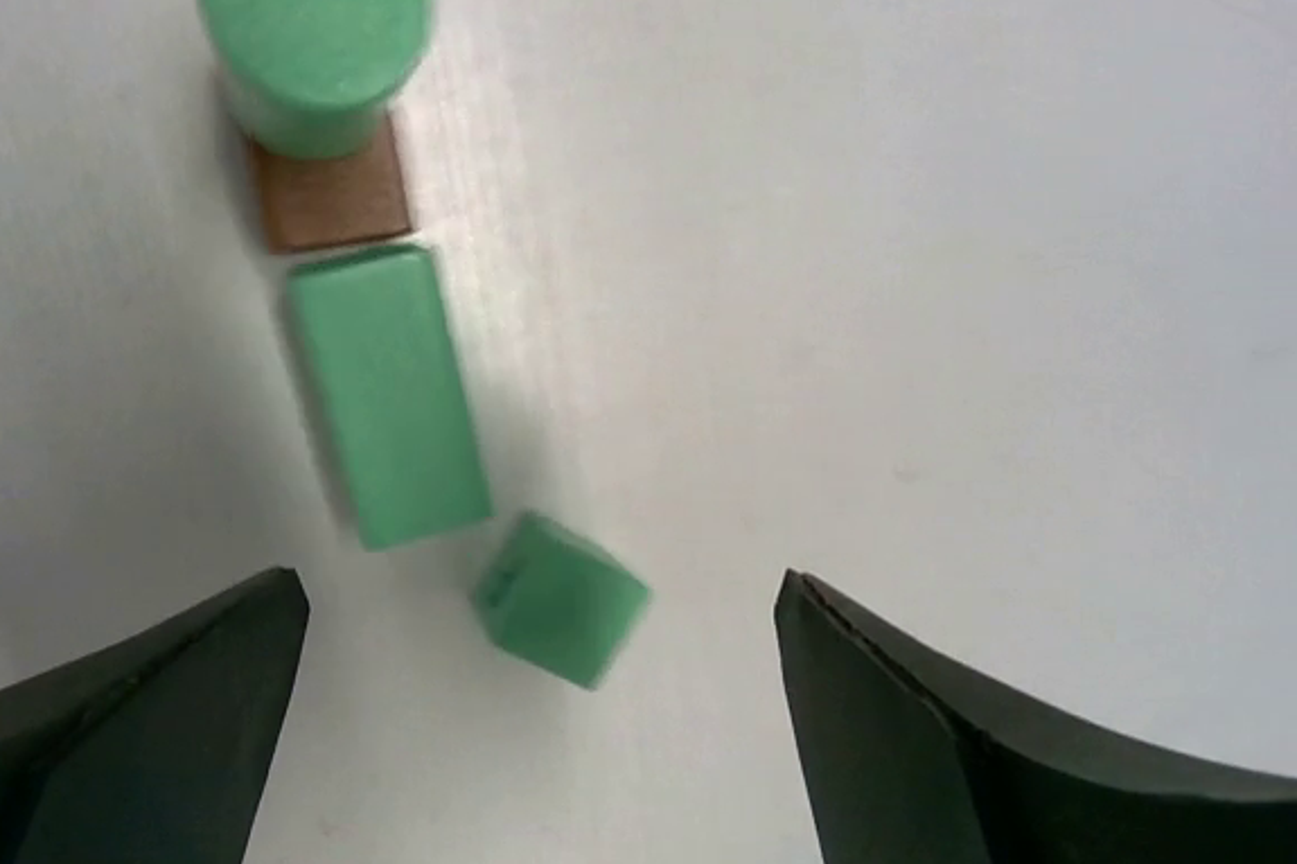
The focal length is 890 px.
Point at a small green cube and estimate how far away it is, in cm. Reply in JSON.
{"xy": [560, 598], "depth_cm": 20.6}
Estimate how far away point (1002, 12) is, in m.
0.233
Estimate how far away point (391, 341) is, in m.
0.180
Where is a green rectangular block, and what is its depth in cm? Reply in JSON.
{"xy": [389, 395], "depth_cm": 18.3}
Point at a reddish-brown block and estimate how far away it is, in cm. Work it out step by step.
Position in the image: (332, 192)
Opposite edges: (257, 200), (402, 174)
Size in pixels = √((402 - 257)² + (200 - 174)²) = 147 px
Physical size ≈ 2.8 cm
Distance = focal length × physical size / size in pixels = 890 × 2.8 / 147 = 17.0 cm
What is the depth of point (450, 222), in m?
0.206
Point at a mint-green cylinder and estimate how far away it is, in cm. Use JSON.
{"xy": [312, 30], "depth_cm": 11.0}
